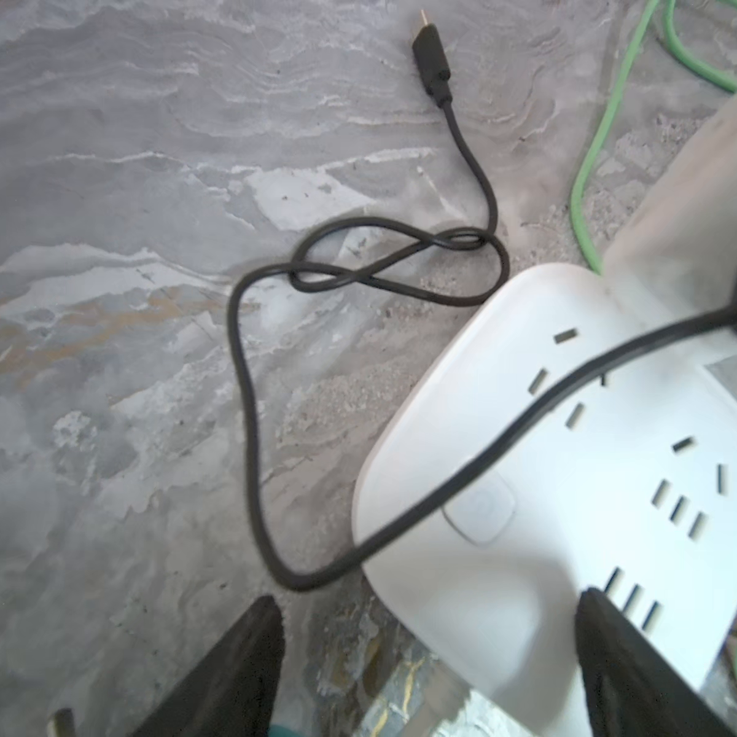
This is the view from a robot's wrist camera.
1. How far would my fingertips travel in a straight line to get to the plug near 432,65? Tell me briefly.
The plug near 432,65 is located 15.6 centimetres from the end effector's fingertips.
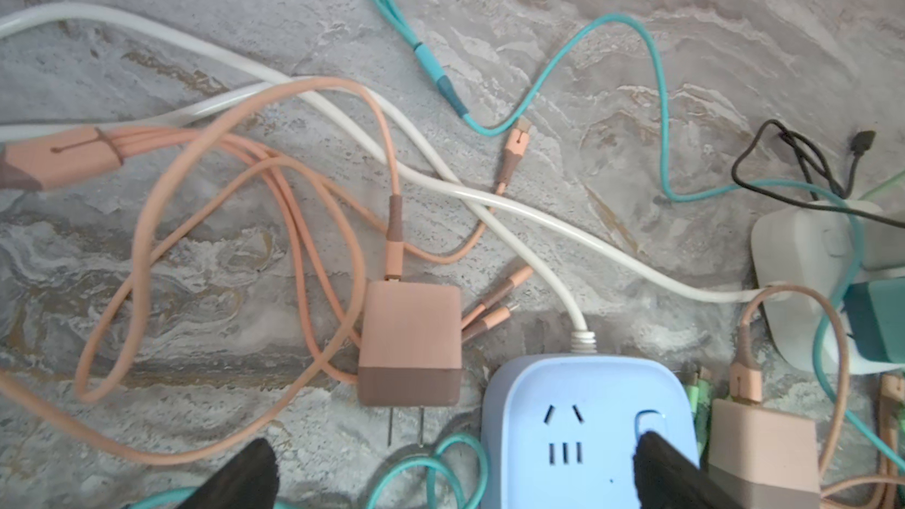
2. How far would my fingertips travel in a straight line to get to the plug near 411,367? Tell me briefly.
The plug near 411,367 is located 5.3 centimetres from the end effector's fingertips.
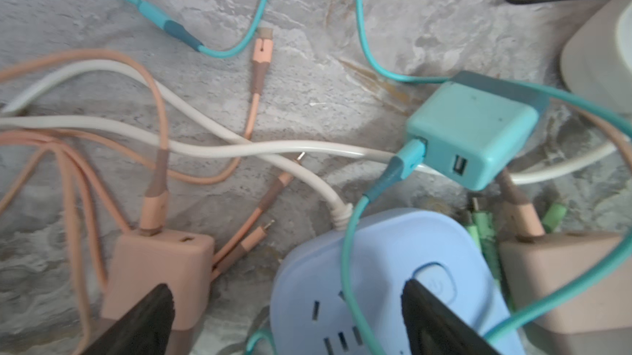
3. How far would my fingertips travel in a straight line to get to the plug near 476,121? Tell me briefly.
The plug near 476,121 is located 10.7 centimetres from the end effector's fingertips.
